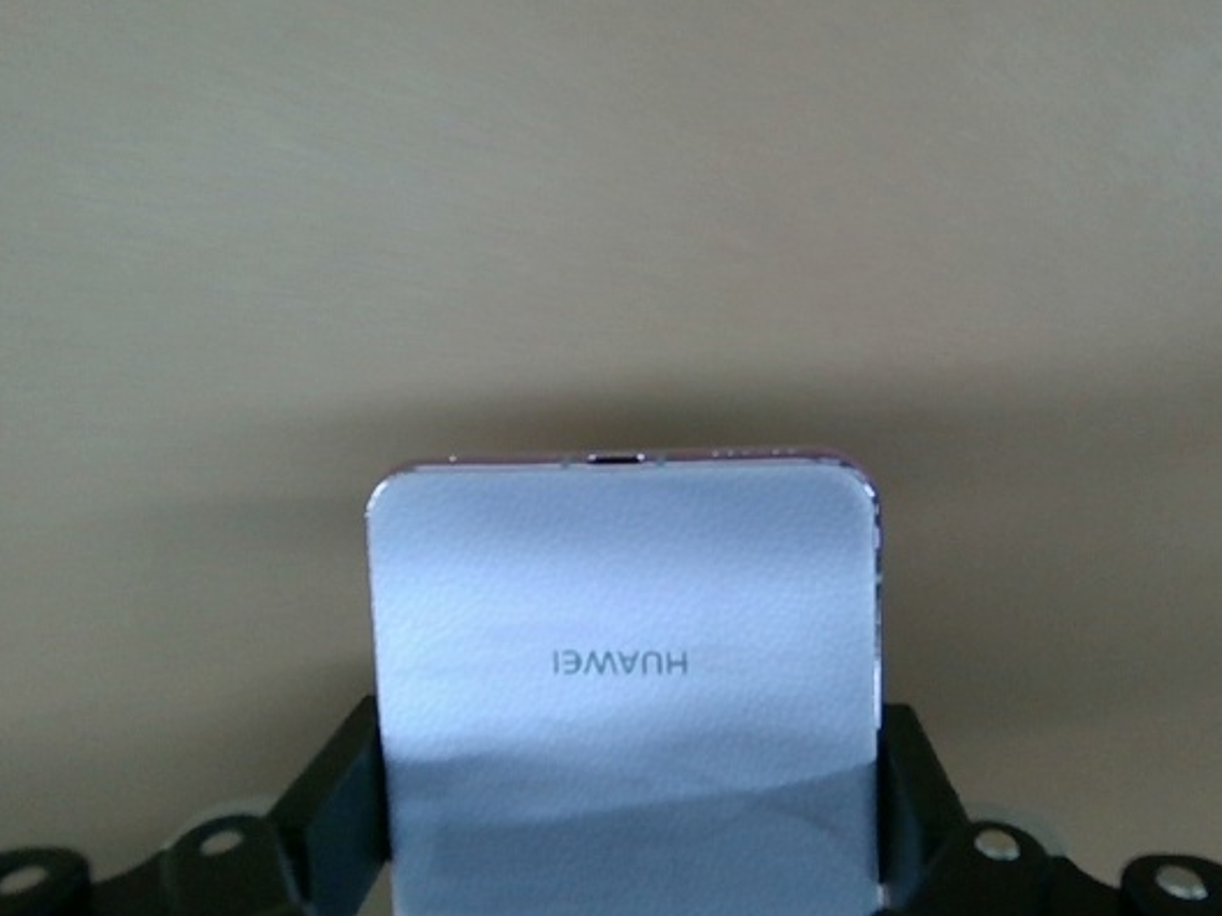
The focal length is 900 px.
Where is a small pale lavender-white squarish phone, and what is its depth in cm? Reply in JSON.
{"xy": [631, 671], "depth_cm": 12.7}
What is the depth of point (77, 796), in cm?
21.3
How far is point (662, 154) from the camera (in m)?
0.223
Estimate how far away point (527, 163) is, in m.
0.217
